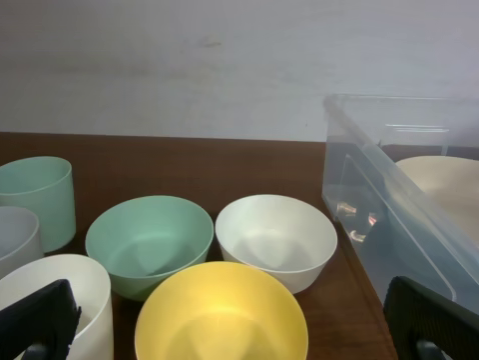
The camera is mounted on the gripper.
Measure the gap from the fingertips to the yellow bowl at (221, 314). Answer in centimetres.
20.6 centimetres
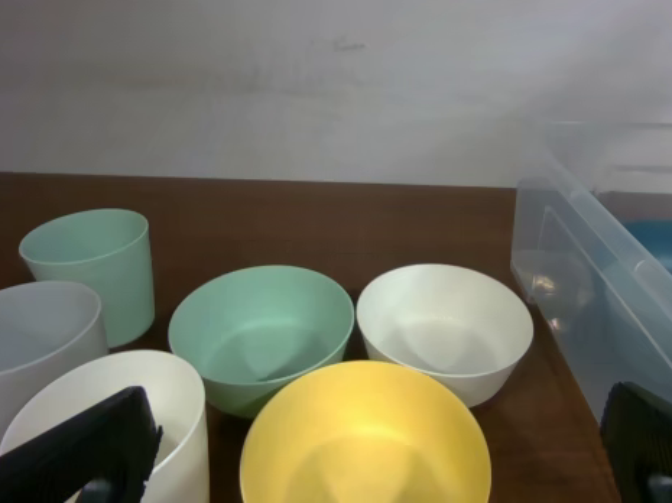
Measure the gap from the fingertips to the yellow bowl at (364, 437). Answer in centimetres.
20.6 centimetres
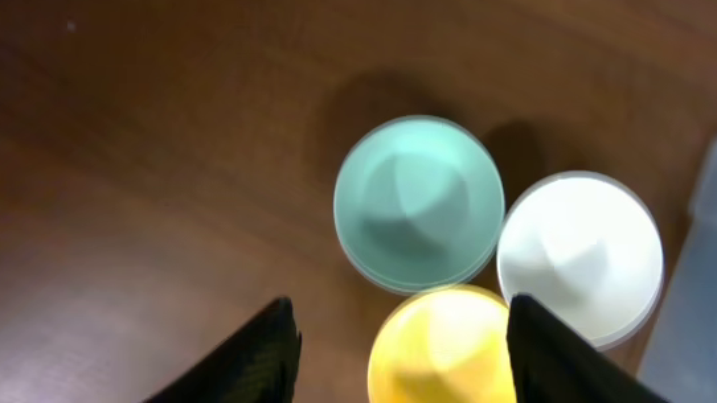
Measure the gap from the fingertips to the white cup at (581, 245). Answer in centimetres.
29.1 centimetres
